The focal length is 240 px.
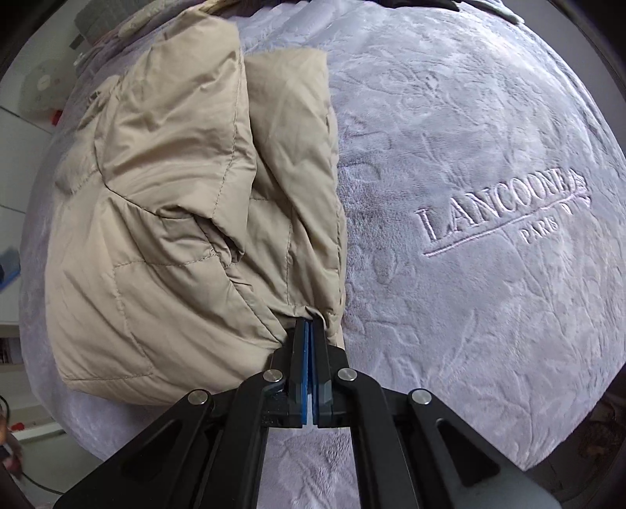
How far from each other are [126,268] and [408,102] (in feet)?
0.805

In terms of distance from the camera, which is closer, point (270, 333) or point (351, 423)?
point (351, 423)

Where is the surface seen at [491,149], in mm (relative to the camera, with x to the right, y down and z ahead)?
(165, -105, 149)

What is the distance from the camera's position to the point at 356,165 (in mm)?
169

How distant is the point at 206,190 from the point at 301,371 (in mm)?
83

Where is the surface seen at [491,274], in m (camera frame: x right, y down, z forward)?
(0.132, 0.006, 0.136)

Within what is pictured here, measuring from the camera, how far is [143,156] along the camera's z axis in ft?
0.300

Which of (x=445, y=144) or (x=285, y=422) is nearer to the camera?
(x=285, y=422)

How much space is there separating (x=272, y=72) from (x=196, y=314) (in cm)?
13.8

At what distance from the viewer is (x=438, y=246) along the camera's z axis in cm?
14.9

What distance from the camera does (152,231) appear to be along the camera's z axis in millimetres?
86

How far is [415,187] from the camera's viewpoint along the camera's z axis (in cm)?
15.9

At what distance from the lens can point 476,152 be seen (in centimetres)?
15.2

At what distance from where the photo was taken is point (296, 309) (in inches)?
4.54

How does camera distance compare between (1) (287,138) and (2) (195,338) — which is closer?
(2) (195,338)

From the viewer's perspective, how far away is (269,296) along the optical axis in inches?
4.39

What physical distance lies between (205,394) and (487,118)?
294mm

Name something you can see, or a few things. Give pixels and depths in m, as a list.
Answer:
- beige puffer jacket [176,234]: 0.089 m
- embroidered logo [500,211]: 0.142 m
